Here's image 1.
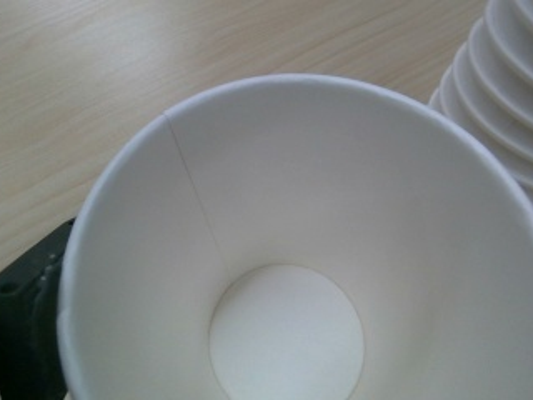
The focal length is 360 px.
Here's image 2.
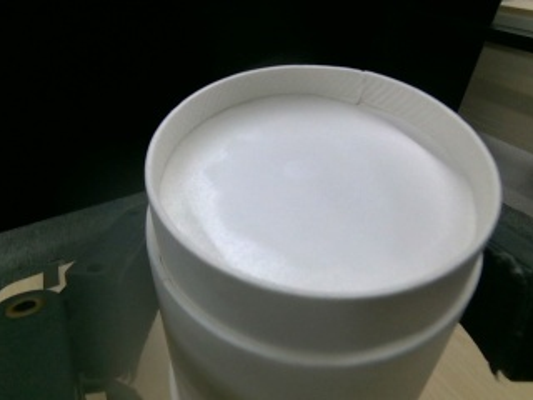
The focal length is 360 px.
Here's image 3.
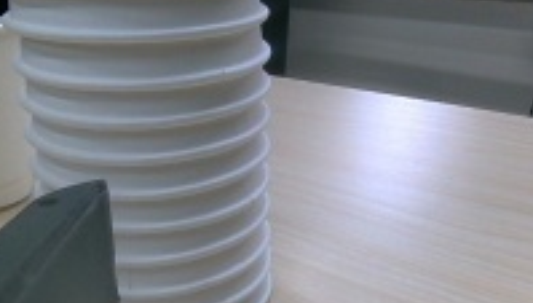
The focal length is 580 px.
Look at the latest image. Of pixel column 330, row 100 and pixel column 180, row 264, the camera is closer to pixel column 180, row 264.
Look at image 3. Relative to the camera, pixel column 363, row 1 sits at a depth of 1709 mm.
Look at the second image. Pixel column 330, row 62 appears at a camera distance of 1179 mm.
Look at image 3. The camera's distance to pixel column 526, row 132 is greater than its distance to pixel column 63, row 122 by 264 mm.
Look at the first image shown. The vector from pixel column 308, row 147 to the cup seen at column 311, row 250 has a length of 48 mm.
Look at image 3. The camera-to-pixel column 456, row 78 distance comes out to 1617 mm.
